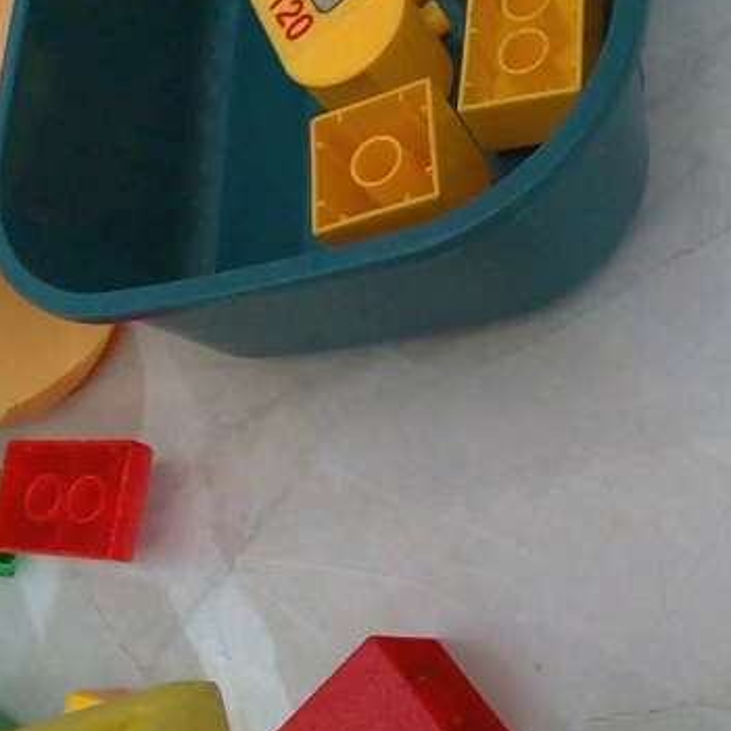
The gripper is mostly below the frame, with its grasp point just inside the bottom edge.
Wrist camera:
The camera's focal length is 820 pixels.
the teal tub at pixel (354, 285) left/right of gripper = left
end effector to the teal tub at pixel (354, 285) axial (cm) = 9
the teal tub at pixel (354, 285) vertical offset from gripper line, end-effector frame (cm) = up 2
